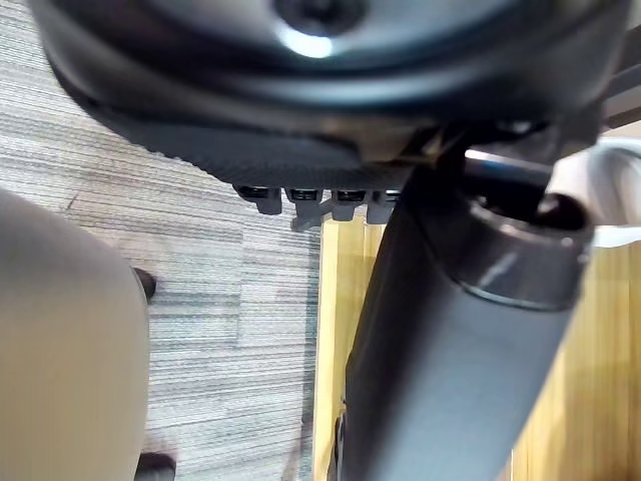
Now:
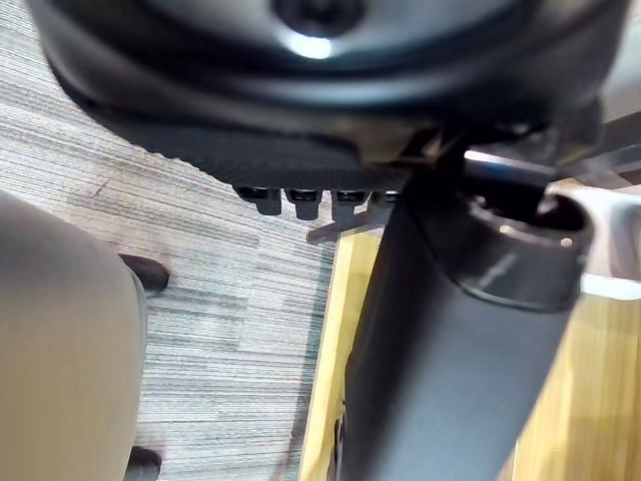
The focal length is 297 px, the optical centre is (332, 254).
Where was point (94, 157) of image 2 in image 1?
[60, 171]
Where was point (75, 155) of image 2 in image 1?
[40, 171]
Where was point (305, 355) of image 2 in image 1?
[305, 343]
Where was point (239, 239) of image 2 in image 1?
[223, 236]
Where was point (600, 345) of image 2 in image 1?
[589, 294]
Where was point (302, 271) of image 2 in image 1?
[291, 260]
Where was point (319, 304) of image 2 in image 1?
[312, 290]
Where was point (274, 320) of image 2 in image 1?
[269, 312]
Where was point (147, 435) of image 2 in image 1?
[158, 440]
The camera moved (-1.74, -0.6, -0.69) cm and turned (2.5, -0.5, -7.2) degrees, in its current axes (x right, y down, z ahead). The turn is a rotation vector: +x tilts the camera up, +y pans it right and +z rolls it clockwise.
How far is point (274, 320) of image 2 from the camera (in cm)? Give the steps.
Same point in image 1: (269, 312)
Lens distortion: small
Without the rotation = (269, 312) rotated by (-2.5, 0.5, 7.2) degrees = (264, 317)
Shift in x = 264 − 274 = -10 px
Pixels from centre = 264 − 332 = -68 px
Depth = (focal length × move right − pixels from centre × move ahead) ÷ shift = (297 × (-1.74) − (-68) × (-0.69)) ÷ (-10) = (-516.78 − 46.92) ÷ (-10) = -563.7 ÷ (-10) = 56.4 cm
